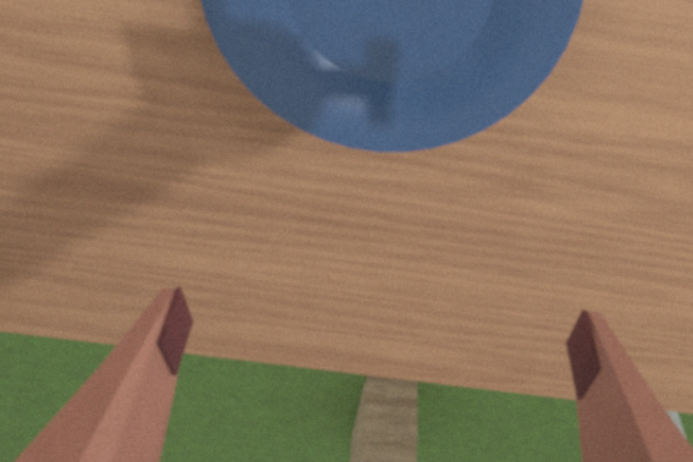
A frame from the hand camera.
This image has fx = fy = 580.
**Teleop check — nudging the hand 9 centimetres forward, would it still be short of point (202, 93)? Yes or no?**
yes

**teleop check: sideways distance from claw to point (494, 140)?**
right 6.2 centimetres

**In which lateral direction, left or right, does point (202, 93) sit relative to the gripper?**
left

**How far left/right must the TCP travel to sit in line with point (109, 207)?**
left 20.3 centimetres

